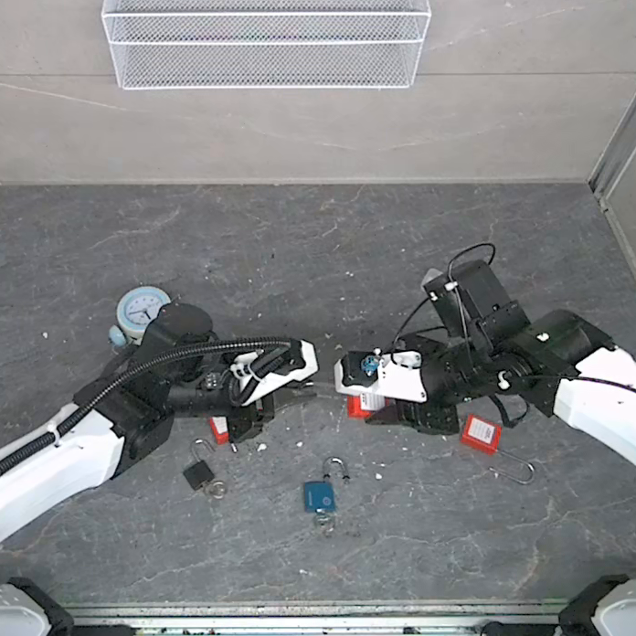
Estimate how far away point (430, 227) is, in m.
1.174
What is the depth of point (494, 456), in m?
0.905
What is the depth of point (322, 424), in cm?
93.9
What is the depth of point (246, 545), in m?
0.837
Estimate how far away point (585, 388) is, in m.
0.523
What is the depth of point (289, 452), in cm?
91.1
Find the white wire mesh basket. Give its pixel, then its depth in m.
(341, 26), 0.918 m
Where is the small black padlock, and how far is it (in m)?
(199, 473), 0.893 m
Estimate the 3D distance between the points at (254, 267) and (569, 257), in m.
0.541
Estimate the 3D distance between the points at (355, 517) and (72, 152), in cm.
78.3
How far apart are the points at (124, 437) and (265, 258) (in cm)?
57.7
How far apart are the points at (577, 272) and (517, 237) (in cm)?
11.1
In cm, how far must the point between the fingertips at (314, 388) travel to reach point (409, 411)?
11.8
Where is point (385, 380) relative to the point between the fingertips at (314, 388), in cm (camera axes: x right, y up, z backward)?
6.0, 3.2, 11.0
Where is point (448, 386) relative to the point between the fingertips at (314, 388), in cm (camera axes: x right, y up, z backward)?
12.5, 2.6, 10.4
